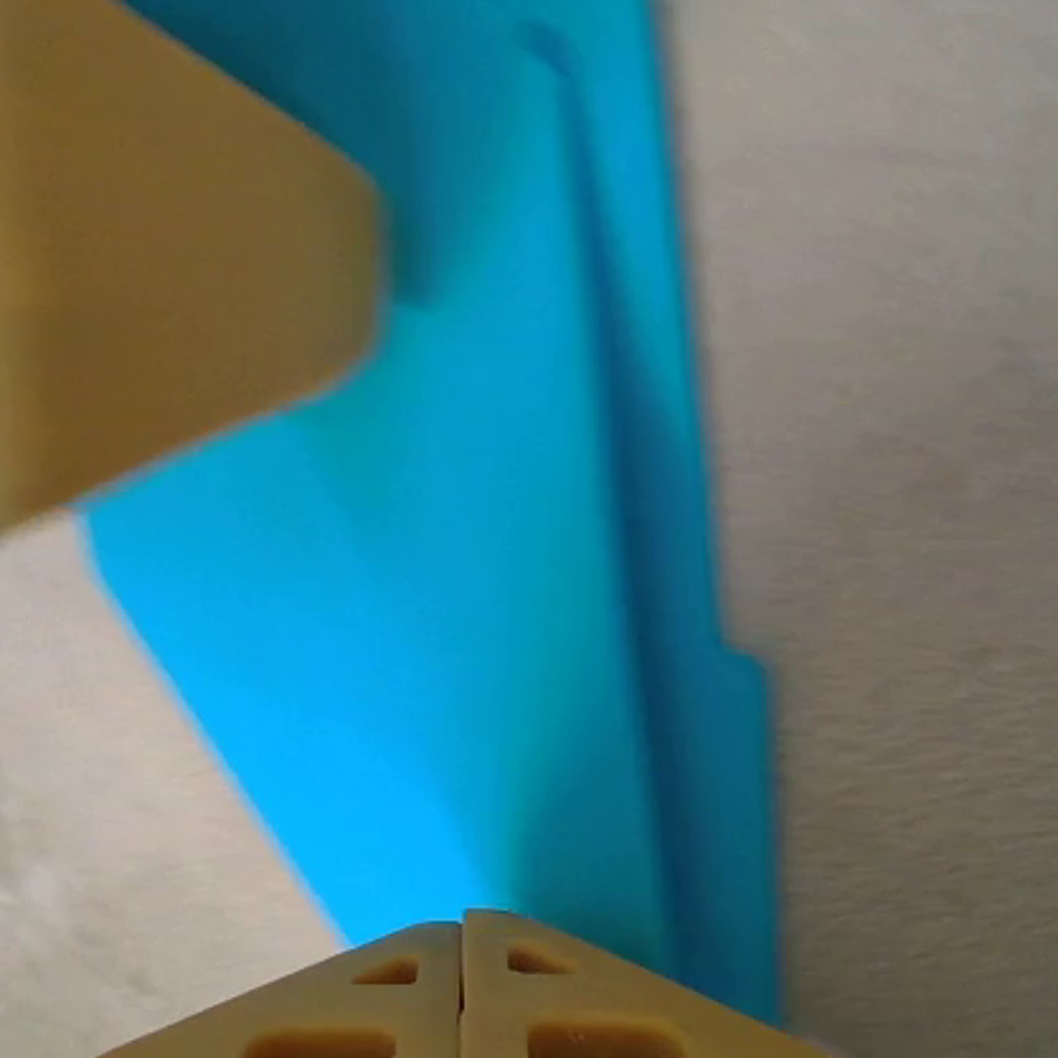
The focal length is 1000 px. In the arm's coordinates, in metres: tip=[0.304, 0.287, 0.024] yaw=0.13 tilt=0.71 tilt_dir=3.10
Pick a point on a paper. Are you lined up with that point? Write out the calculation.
Paper: pixel (496, 584)
Going straight down, the gripper lands at: (550, 897)
Error right in the image ≈ -0.007 m
Error up in the image ≈ 0.033 m
Image right, in the arm's axes = (cos(yaw), sin(yaw)) = (cos(0.13), sin(0.13)) = (0.992, 0.130)
Image up, in the arm's axes = (-sin(yaw), cos(yaw)) = (-0.130, 0.992)
Move = error right * image right + error up * image up = -0.007 * (0.992, 0.130) + 0.033 * (-0.130, 0.992) = (-0.011, 0.032) m
Goal = tip + move = (0.304, 0.287) + (-0.011, 0.032) = (0.293, 0.319) m
Distance to move = sqrt((-0.011)^2 + 0.032^2) = 0.034 m
Lined up (within 0.02 m)? 0.034 >= 0.02, so no
